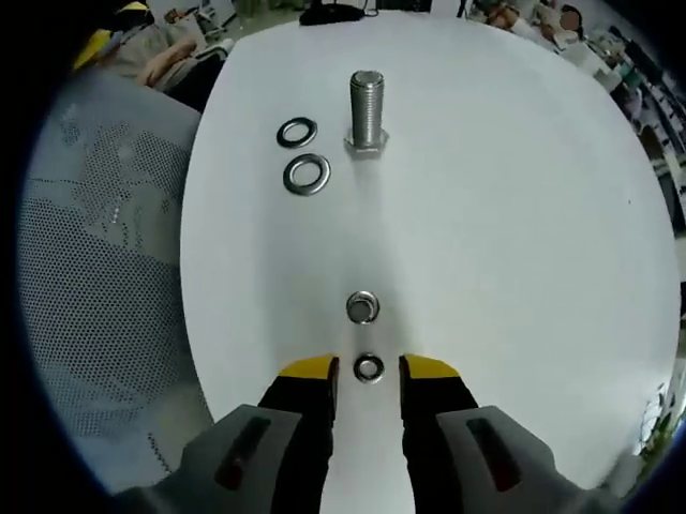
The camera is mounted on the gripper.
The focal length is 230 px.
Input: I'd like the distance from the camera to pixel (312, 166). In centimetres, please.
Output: That's 16.3 centimetres.
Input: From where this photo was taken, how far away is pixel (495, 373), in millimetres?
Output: The camera is 132 millimetres from pixel (495, 373).
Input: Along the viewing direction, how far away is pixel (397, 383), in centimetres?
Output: Pixel (397, 383) sits about 13.4 centimetres away.
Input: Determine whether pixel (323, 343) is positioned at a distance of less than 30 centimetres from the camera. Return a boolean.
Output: True
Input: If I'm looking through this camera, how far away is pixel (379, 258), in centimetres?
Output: Somewhere near 15.0 centimetres.
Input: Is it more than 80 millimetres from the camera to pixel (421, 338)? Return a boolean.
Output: True
